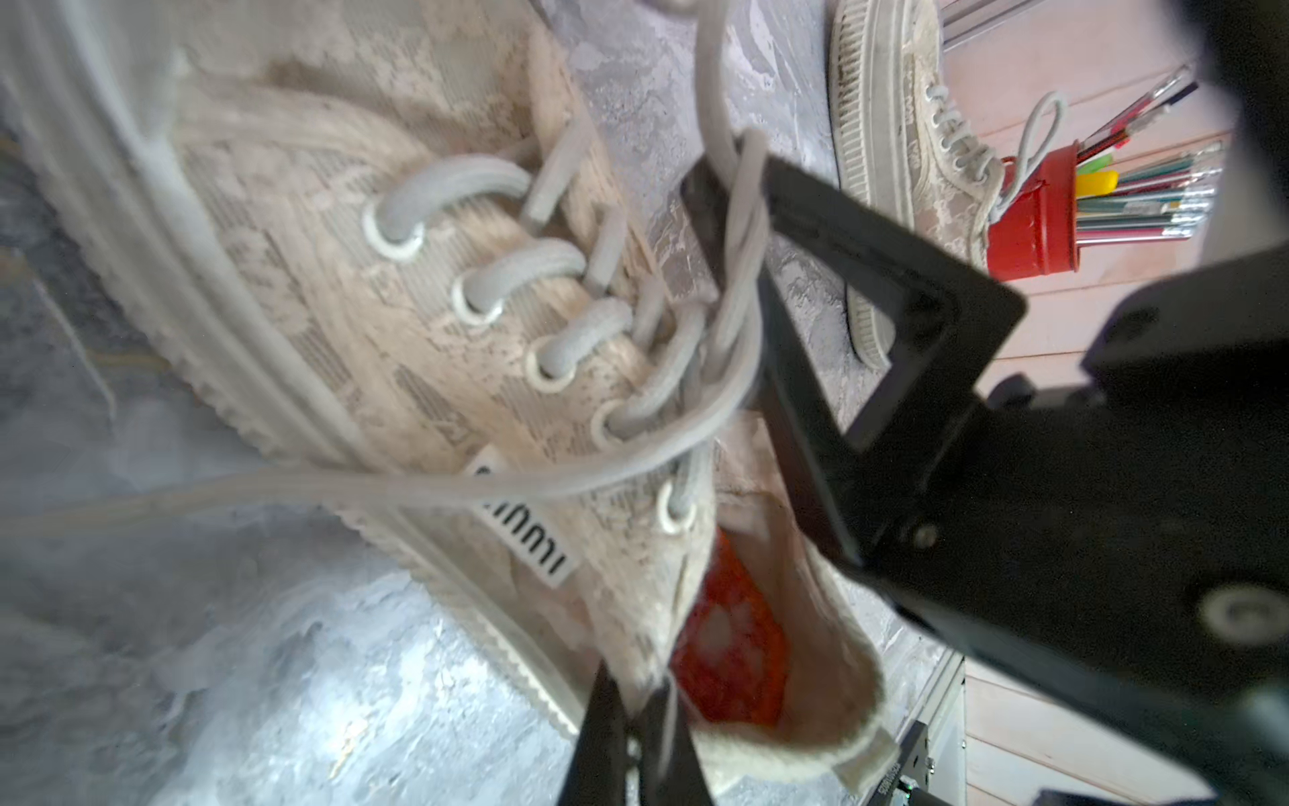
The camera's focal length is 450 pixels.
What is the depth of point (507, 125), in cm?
10.0
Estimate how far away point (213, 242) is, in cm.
6.8
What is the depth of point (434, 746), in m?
0.125
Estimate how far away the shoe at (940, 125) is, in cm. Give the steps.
True size ≈ 13.7 cm
Edge pixels: (829, 61), (1028, 176)
Apparent size = sqrt((1028 - 829)^2 + (176 - 61)^2) = 230 px
Depth = focal length * true size / apparent size = 450 * 13.7 / 230 = 26.8 cm
